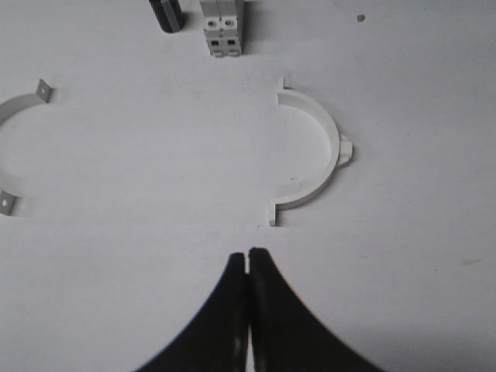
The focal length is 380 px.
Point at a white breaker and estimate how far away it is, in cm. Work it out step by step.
Pixel: (222, 26)
Endpoints: (204, 28), (242, 28)
Size in the image = 242 - 204 = 38 px
Real size: about 3.9 cm
Distance = focal length * real size / size in the image = 380 * 3.9 / 38 = 39.0 cm
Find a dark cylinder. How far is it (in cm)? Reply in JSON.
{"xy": [171, 17], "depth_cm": 42.6}
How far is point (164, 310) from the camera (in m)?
0.332
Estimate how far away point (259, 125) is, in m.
0.390
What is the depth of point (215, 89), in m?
0.412
